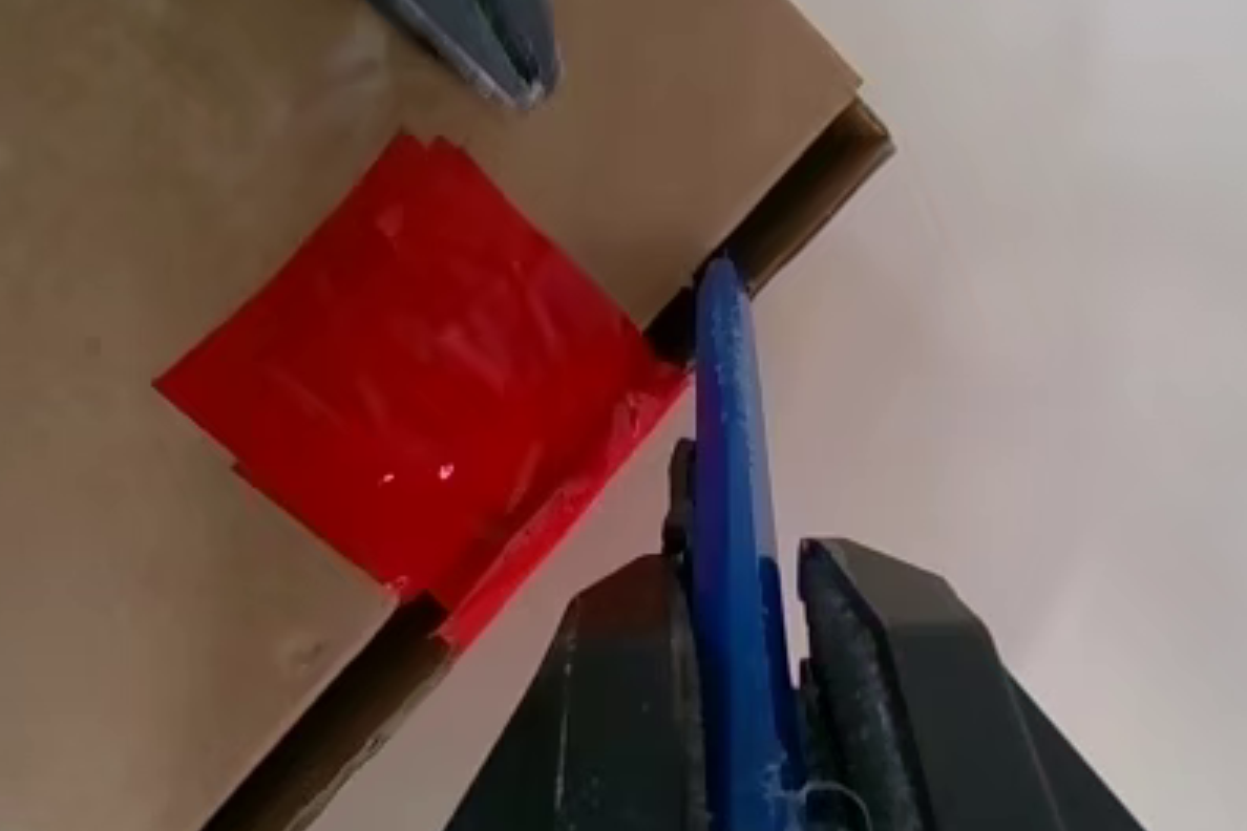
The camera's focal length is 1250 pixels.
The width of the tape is 38 mm.
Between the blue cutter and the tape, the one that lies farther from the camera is the tape.
